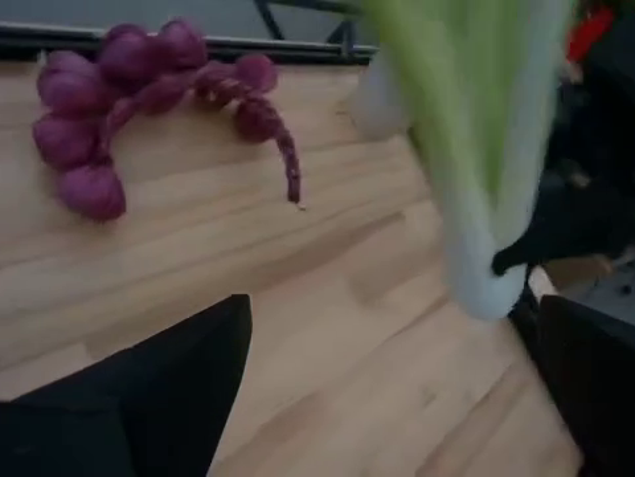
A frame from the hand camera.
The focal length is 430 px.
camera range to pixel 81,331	34.8cm
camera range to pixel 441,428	50.3cm
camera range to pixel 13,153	37.3cm
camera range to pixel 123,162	42.0cm
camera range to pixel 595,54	20.5cm
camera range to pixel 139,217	40.7cm
